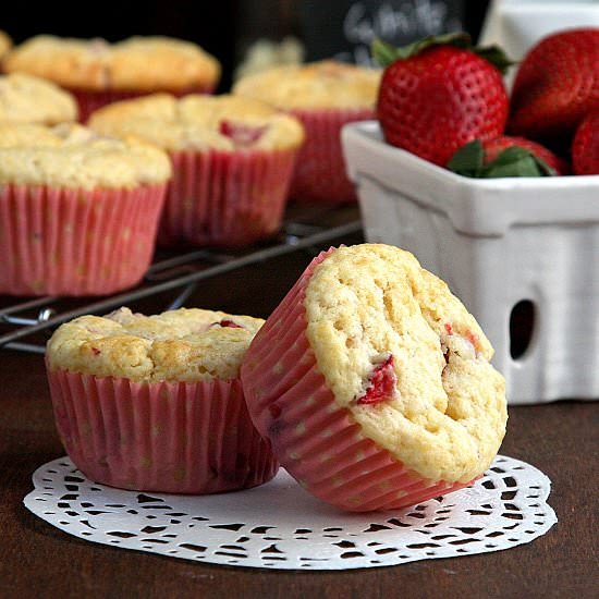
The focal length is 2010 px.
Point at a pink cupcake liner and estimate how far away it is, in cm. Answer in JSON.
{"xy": [321, 422], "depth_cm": 53.7}
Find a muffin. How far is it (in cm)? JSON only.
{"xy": [375, 383], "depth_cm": 53.1}
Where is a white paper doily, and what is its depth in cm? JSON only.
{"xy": [298, 521], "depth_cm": 55.2}
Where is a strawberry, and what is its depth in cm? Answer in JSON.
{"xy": [440, 95], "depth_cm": 69.4}
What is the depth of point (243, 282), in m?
0.823
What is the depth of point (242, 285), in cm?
81.6
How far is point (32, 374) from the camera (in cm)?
70.3
